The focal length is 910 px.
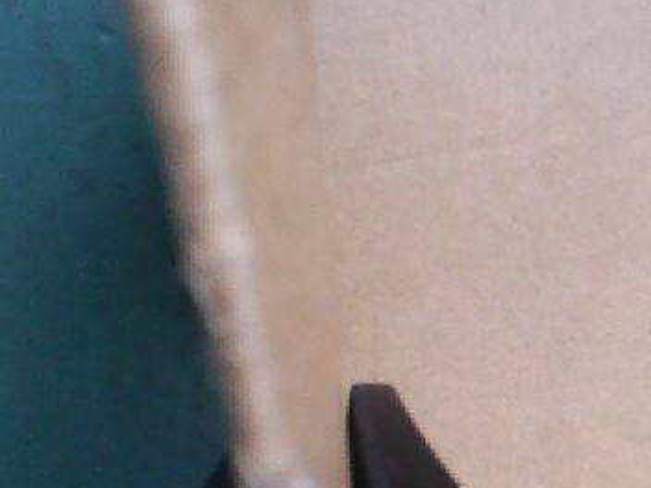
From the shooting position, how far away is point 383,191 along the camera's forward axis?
0.534 feet

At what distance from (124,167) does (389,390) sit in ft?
0.234

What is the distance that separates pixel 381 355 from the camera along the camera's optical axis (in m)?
0.169

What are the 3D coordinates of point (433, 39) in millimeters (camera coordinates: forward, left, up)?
(157, -19, 35)

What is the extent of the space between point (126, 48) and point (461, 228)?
67 millimetres

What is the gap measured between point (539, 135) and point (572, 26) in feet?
0.064

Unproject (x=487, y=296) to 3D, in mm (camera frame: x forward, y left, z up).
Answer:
(169, -30, -10)

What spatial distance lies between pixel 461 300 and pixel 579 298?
22mm

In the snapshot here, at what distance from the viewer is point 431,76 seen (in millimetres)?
159

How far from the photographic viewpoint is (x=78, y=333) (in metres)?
0.169

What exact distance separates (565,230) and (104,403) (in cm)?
9.2

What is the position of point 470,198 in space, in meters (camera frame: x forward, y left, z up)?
(0.165, -0.026, 0.008)

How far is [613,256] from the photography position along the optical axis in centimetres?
17.1

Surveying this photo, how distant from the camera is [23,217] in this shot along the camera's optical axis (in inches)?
6.38

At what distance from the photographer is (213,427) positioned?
7.03 inches

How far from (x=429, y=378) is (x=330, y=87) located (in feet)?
0.187

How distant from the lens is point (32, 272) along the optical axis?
0.165 m

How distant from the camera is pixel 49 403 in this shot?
0.565 feet
